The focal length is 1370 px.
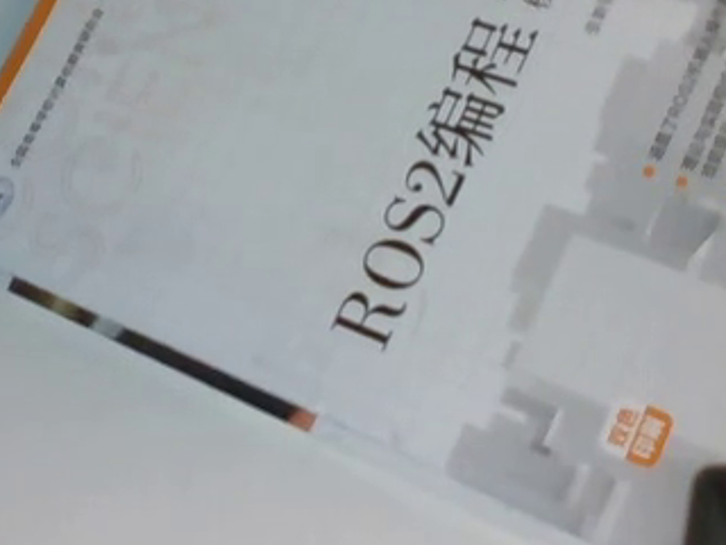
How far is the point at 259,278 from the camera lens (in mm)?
385

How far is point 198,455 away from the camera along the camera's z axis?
0.400 meters

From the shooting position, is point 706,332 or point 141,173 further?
point 141,173

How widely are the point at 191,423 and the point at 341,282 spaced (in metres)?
0.066

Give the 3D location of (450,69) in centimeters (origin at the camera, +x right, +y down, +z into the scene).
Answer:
(2.5, -5.7, 38.8)

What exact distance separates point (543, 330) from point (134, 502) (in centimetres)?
13.0

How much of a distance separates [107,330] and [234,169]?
6.5 cm

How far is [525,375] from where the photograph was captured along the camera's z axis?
1.181 ft

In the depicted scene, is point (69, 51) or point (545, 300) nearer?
point (545, 300)

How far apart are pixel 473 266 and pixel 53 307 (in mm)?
136

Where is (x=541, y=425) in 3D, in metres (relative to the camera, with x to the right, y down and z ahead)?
(0.044, 0.038, 0.356)

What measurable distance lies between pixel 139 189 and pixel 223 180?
2.6cm

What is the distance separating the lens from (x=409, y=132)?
38.6 centimetres

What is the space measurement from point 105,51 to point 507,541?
187 mm

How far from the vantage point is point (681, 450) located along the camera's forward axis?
1.139 feet

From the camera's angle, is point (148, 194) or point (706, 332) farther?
point (148, 194)

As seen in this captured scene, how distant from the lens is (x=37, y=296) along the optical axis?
0.425 metres

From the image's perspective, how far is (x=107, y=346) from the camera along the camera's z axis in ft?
1.365

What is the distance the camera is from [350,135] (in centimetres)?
39.0

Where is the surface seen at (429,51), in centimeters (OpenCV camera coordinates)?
(1.9, -6.3, 39.1)

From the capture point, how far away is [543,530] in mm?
373
